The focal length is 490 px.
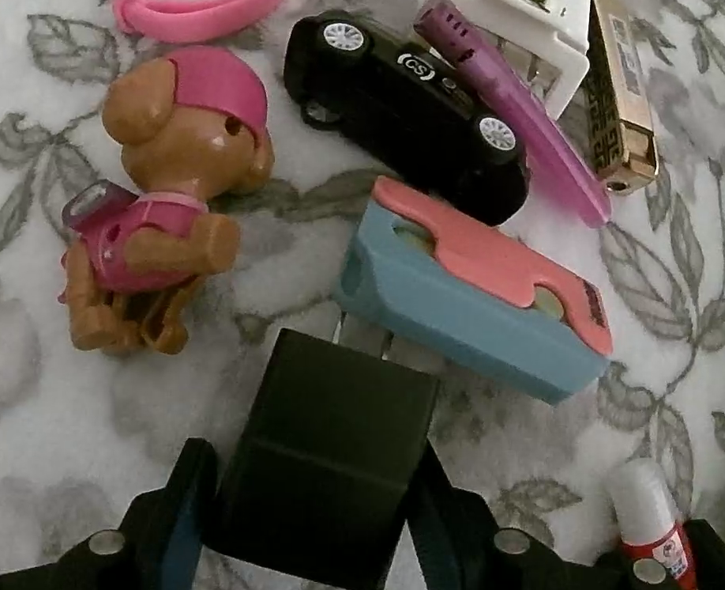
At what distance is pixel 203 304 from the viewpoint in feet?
0.401

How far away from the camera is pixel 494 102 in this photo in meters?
0.114

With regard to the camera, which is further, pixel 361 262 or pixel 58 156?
pixel 58 156

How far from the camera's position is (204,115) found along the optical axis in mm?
97

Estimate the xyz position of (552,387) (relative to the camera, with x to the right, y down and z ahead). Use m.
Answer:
(0.046, 0.021, 0.108)

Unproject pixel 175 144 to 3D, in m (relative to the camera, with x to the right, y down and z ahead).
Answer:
(-0.040, -0.033, 0.096)

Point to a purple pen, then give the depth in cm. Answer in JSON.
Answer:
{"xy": [518, 107], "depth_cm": 11.5}

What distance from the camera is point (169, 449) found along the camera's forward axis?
4.52 inches

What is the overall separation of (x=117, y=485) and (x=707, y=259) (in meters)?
0.211

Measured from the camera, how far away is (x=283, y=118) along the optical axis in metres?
0.134

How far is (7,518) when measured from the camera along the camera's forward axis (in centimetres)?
10.2

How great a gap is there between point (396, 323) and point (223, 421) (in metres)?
0.052

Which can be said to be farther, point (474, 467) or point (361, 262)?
point (474, 467)

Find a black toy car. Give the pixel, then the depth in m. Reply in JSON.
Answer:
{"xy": [407, 116], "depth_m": 0.113}

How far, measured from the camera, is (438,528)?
0.278 feet

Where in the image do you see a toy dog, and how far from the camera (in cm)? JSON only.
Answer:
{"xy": [163, 202], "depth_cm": 9.9}

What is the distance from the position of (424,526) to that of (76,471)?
9.3cm

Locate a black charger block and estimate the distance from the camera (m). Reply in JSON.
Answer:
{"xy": [328, 463], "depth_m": 0.094}

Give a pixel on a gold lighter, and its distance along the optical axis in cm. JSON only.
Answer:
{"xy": [621, 99], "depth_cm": 13.2}

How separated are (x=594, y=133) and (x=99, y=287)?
0.156 meters

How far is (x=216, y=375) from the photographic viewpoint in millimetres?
120
